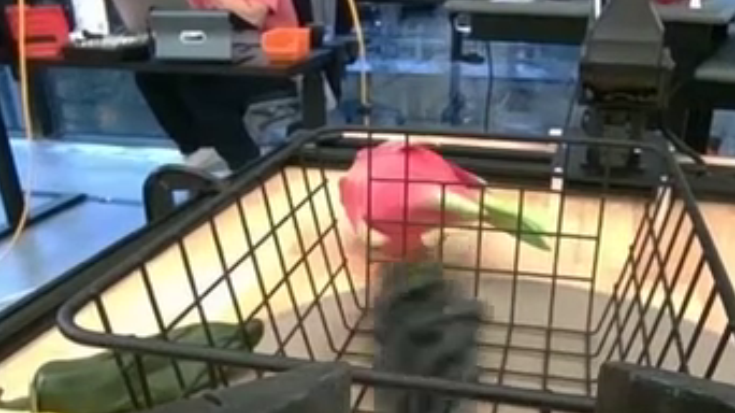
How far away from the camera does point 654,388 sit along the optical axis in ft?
0.281

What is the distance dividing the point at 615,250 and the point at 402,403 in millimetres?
279

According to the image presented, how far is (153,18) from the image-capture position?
8.170ft

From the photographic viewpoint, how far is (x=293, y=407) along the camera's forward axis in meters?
0.073

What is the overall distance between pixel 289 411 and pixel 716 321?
0.446 metres

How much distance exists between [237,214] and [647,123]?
1.487ft

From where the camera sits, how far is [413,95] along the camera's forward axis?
3.276m

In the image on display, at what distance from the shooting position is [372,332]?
0.459 m

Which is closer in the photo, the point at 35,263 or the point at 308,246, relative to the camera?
the point at 308,246

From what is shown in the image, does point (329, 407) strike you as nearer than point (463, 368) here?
Yes

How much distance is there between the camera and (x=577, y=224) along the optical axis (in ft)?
2.072

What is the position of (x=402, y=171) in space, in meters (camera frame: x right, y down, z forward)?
(0.028, -0.026, 0.534)

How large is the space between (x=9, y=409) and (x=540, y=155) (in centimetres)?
59.5

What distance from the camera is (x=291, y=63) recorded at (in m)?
2.461

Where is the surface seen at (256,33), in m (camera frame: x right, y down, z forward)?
(-0.394, -0.619, 2.620)

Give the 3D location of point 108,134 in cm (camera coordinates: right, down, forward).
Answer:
(-139.9, -38.1, 393.4)

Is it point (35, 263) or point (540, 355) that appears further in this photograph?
point (35, 263)

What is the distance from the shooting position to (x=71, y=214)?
11.224 feet

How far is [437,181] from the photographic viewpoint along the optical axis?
526 mm

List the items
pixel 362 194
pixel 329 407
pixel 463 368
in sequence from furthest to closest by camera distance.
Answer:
pixel 362 194 → pixel 463 368 → pixel 329 407

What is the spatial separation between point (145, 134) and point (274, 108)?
4.554 feet

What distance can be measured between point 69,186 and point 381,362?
3.560 metres

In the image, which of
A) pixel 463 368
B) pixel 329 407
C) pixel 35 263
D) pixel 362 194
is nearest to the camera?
pixel 329 407
